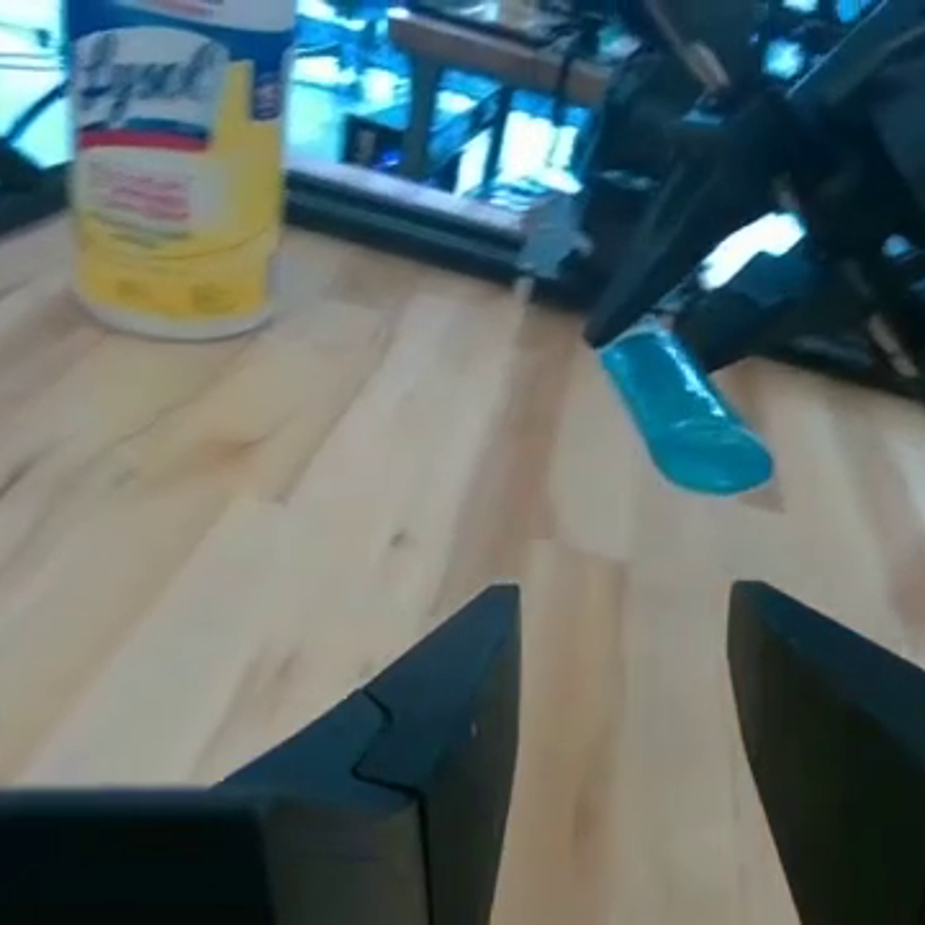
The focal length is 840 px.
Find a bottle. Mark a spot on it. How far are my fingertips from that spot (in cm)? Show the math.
Where the fingertips would meet: pixel (635, 615), depth ~ 11.0 cm
Bottle: pixel (178, 88), depth ~ 38.3 cm
Forward = object depth - fingertip depth = 38.3 - 11.0 = 27.3 cm
Right of the fingertips ~ -18.6 cm
Down from the fingertips ~ -19.6 cm
Total distance = sqrt(forward**2 + right**2 + down**2) = sqrt(27.3**2 + (-18.6)**2 + (-19.6)**2) = 38.4 cm
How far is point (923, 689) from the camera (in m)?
0.074
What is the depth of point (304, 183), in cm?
66.8
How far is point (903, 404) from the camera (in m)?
0.632
